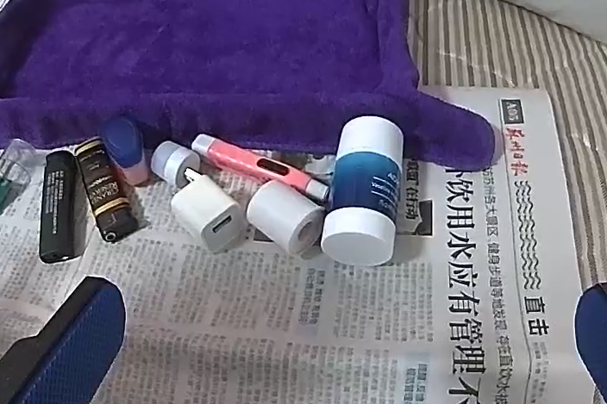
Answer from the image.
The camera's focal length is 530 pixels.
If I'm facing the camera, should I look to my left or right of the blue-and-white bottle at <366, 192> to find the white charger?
Right.
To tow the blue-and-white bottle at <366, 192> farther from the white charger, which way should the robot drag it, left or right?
Right.
